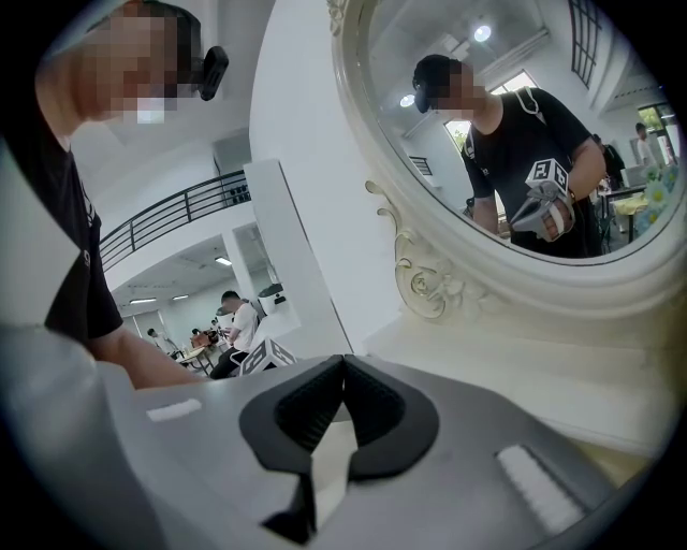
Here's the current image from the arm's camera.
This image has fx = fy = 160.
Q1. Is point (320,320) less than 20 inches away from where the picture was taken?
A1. Nope.

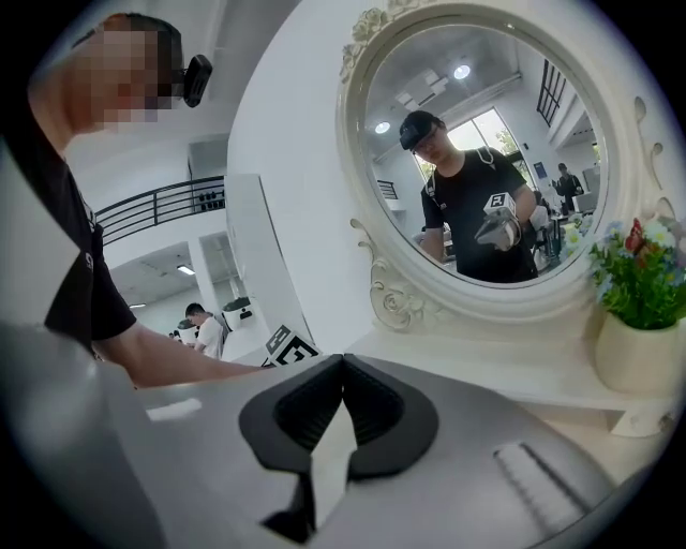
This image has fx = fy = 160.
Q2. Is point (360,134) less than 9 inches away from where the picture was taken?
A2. Nope.

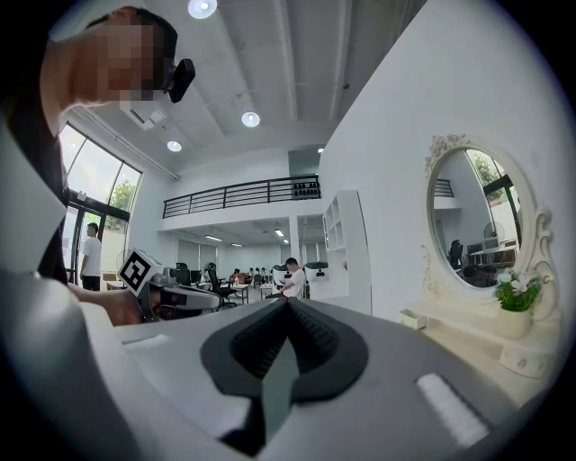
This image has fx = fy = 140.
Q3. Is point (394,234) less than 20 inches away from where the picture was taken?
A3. Nope.

